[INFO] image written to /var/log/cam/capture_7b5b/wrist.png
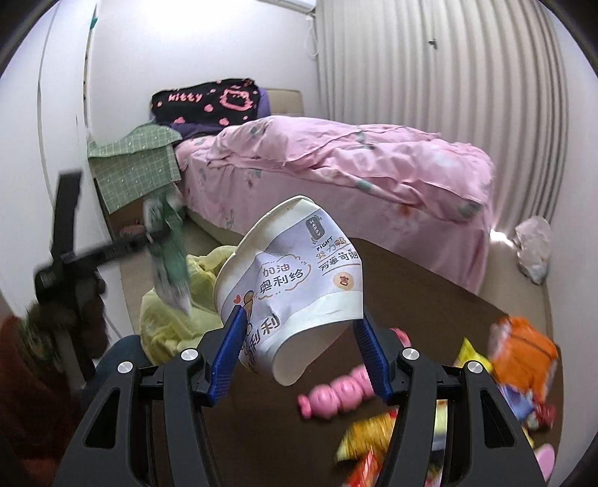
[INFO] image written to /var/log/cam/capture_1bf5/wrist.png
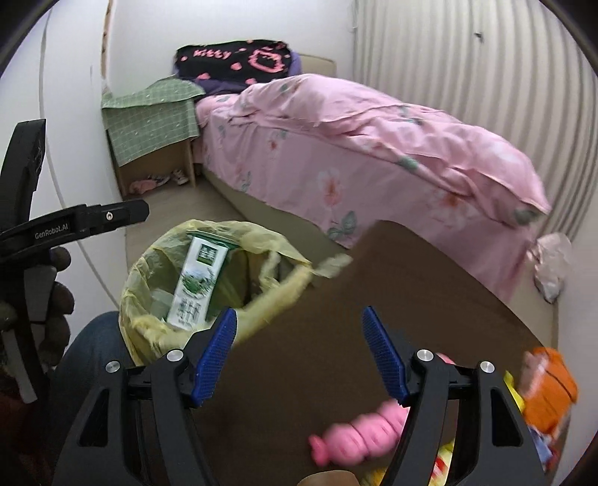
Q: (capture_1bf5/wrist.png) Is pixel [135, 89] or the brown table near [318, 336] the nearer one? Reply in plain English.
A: When pixel [135, 89] and the brown table near [318, 336] are compared by distance to the camera, the closer is the brown table near [318, 336].
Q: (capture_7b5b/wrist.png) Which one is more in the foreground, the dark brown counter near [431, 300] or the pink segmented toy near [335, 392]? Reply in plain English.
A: Of the dark brown counter near [431, 300] and the pink segmented toy near [335, 392], nearest the camera position is the pink segmented toy.
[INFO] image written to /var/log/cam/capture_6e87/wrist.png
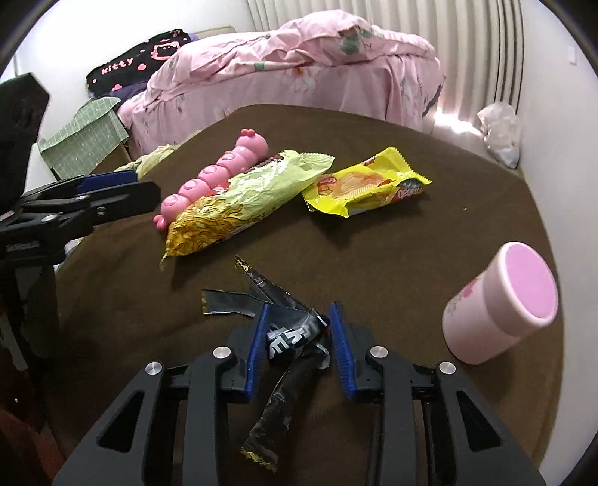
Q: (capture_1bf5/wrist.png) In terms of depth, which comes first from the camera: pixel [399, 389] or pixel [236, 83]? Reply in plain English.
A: Looking at pixel [399, 389] and pixel [236, 83], the camera sits closer to pixel [399, 389].
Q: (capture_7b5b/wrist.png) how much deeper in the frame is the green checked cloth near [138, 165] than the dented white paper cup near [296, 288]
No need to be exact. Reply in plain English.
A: The front-to-back separation from the dented white paper cup near [296, 288] back to the green checked cloth near [138, 165] is 107 centimeters.
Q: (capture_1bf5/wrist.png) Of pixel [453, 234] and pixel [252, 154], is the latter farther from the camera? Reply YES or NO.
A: YES
